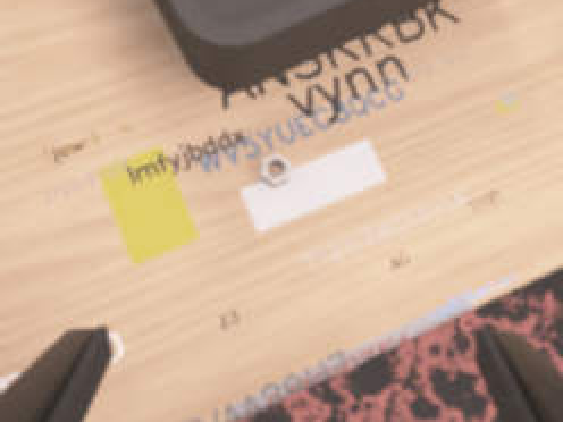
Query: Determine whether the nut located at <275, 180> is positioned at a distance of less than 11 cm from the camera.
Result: no
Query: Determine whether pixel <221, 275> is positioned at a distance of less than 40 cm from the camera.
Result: yes
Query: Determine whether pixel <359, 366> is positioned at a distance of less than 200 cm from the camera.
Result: yes
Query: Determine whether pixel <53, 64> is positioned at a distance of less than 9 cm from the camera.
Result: no
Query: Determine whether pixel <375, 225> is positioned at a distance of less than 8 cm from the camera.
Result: no
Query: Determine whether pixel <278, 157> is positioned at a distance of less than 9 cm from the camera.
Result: no
